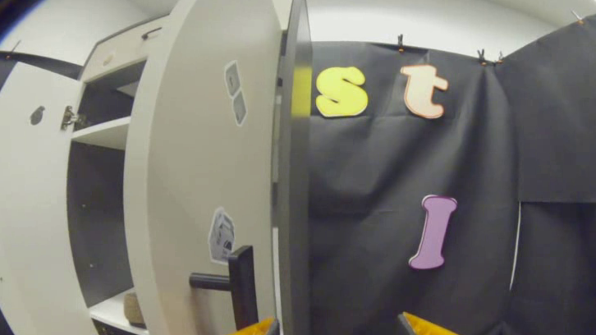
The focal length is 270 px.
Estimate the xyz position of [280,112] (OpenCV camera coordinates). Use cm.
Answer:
(-2.5, -8.7, 35.4)

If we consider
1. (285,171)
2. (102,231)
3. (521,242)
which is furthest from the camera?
(521,242)

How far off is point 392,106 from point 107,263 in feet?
3.472

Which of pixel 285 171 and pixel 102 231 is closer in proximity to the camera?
pixel 285 171

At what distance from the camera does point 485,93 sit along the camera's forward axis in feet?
2.755

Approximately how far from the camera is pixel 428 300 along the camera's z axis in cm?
76.1

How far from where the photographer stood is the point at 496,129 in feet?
2.631

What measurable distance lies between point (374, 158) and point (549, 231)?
0.715 metres

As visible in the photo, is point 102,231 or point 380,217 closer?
point 102,231

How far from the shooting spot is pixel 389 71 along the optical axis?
0.921m

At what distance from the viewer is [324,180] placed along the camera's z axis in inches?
35.16

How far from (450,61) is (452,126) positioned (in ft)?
1.123

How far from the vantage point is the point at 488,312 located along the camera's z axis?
2.250 ft

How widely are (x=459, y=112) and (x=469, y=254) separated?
612mm

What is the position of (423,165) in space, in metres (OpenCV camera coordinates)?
(0.437, -0.023, 0.851)

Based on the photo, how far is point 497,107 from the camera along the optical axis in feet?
2.650

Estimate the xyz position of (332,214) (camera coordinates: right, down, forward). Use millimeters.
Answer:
(116, 182, 873)

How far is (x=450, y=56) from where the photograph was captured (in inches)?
34.66

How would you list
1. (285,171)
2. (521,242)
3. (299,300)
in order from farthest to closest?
(521,242) > (299,300) > (285,171)

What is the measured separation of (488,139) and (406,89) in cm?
38.4

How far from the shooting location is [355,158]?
0.891 m

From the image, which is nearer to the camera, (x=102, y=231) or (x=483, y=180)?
(x=102, y=231)

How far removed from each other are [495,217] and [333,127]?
71.6 centimetres
